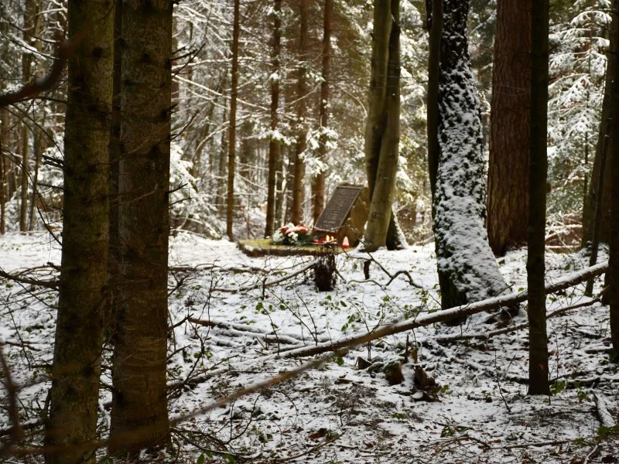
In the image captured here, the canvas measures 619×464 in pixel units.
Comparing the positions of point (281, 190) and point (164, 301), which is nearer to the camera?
point (164, 301)

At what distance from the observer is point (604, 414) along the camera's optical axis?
767 cm

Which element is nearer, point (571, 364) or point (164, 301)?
point (164, 301)

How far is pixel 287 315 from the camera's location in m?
13.9

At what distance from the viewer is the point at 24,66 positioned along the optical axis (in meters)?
31.7

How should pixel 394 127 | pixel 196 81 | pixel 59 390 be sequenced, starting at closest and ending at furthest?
1. pixel 59 390
2. pixel 394 127
3. pixel 196 81

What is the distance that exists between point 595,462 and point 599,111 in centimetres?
2399

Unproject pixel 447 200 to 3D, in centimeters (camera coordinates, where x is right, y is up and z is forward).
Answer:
(163, 37, 1331)

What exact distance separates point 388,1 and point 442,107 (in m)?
10.9

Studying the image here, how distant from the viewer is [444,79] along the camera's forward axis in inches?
532

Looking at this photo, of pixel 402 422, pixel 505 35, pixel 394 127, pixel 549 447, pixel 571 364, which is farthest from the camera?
pixel 394 127

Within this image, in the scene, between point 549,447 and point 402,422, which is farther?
point 402,422

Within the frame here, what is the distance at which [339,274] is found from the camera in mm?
16372

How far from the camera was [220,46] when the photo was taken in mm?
36619

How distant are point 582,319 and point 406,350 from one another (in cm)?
310

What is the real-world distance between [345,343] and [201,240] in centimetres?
2101

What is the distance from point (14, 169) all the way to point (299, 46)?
1327 centimetres

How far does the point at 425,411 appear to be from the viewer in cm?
884

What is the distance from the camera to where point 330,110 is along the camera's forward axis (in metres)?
37.8

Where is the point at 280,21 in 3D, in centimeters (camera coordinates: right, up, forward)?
(-83, 605, 3232)

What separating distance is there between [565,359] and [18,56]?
2560 cm

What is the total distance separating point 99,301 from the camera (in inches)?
204

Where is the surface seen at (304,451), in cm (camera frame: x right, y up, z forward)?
(-3, -147, 754)
